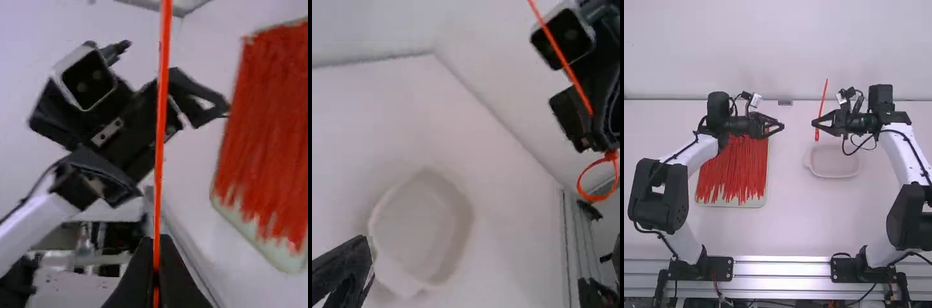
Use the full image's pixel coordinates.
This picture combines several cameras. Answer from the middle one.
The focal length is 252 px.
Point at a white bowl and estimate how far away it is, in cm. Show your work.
Position in the image: (422, 231)
Edge pixels: (378, 203), (458, 264)
Apparent size = √((458 - 378)² + (264 - 203)²) = 101 px
True size ≈ 14.2 cm
Distance = focal length · true size / apparent size = 252 · 14.2 / 101 = 35.4 cm
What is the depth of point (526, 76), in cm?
85.2
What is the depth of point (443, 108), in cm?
69.0
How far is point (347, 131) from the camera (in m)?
0.41
